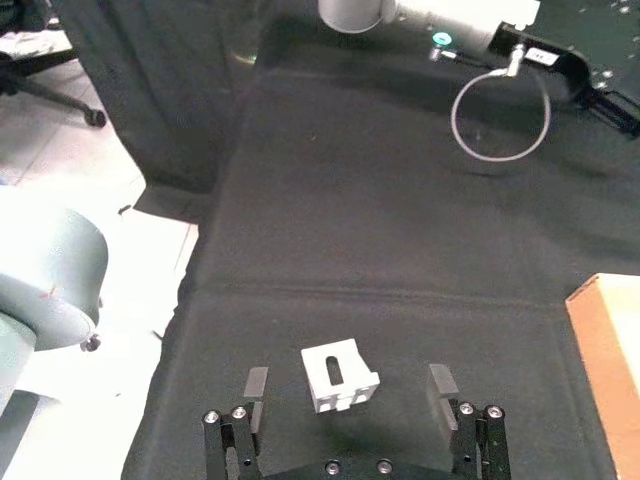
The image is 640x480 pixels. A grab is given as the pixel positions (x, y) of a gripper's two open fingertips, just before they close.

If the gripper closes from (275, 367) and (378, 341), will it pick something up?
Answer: Yes

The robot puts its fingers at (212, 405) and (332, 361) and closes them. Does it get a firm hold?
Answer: No

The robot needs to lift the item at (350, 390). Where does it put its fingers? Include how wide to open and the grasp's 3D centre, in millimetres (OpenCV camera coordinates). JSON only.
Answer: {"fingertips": [[288, 385], [379, 363]], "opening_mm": 57, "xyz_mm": [9, 81, 238]}

